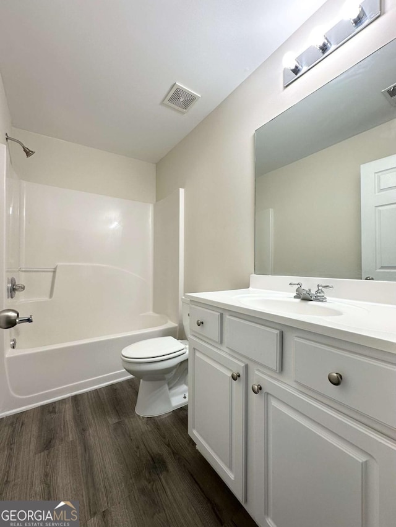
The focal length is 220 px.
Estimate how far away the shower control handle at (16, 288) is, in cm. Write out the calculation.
Endpoints: (13, 277), (13, 298)
Real span: about 16.4 cm
Span in the image = 298 - 277 = 21 px
Depth = focal length * real span / span in the image = 220 * 16.4 / 21 = 171.8 cm
